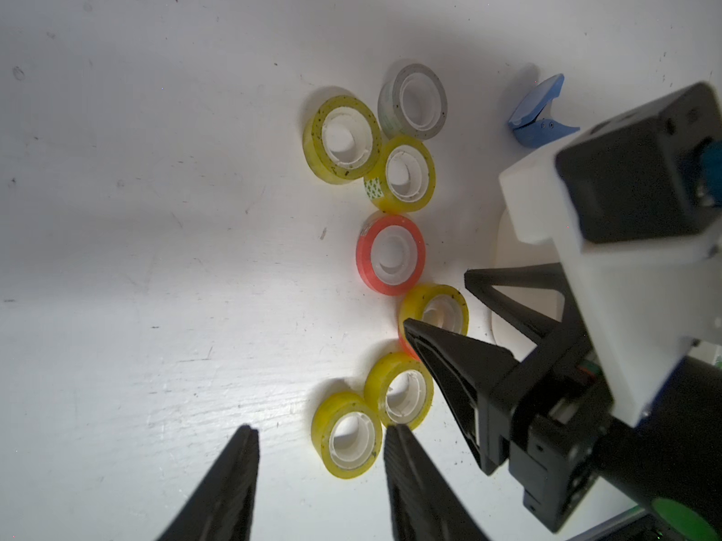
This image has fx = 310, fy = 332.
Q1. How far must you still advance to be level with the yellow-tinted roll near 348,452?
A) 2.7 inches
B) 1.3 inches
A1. A)

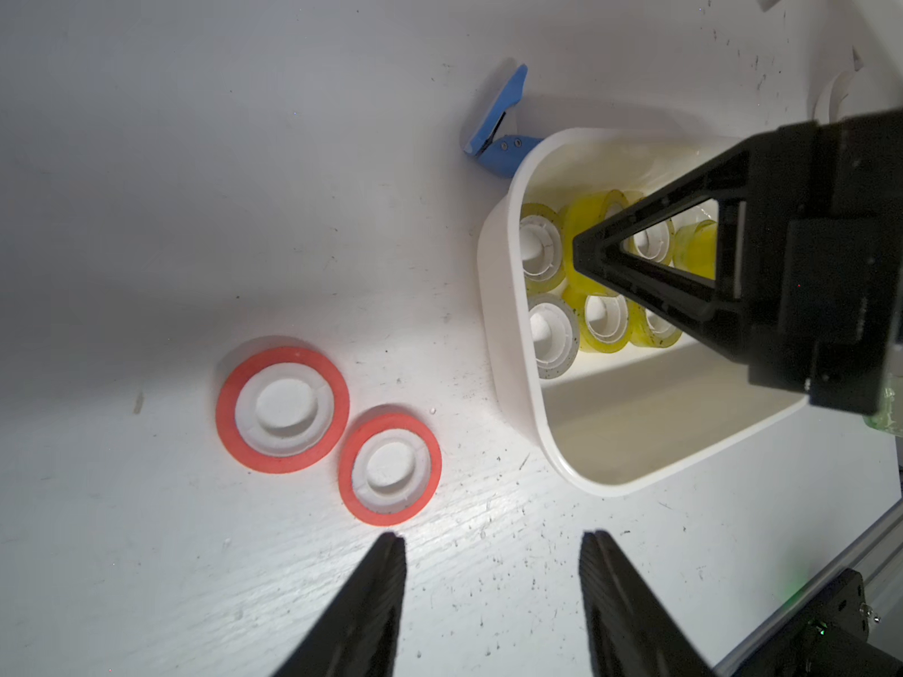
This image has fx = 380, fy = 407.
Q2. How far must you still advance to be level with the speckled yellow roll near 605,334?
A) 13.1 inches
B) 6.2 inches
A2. B)

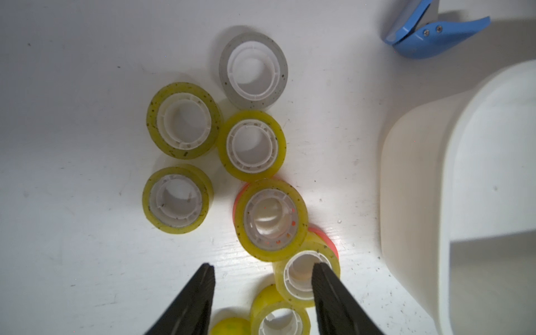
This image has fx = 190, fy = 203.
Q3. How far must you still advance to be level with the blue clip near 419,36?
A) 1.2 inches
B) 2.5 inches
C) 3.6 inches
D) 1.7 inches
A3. C)

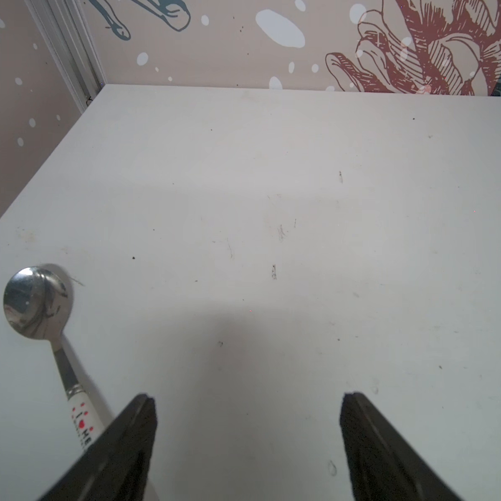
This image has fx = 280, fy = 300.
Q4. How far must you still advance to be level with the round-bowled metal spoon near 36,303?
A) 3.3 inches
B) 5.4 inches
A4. A)

